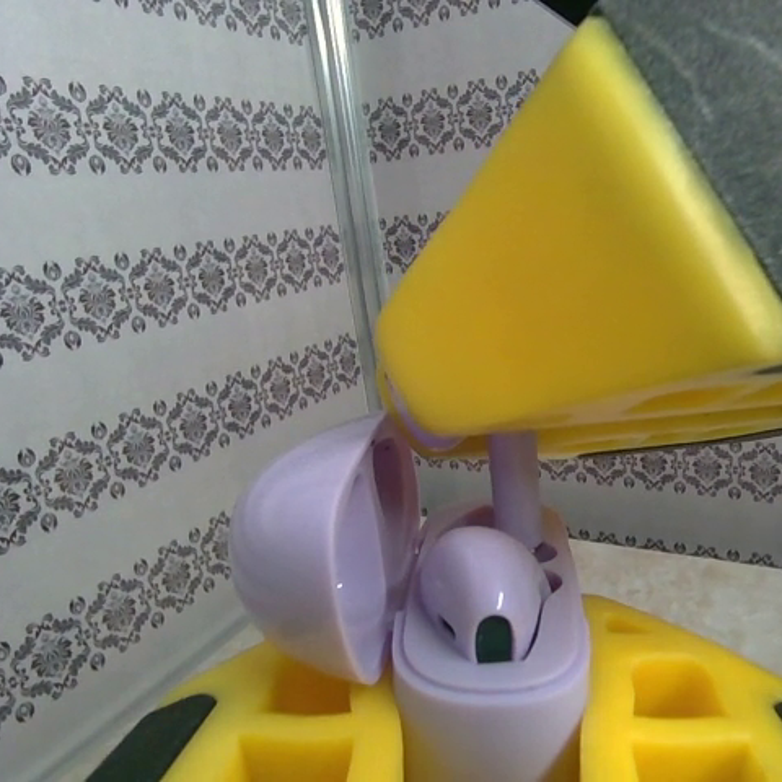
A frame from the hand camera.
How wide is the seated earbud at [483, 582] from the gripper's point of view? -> 0.013 m
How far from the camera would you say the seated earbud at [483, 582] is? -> 0.064 m
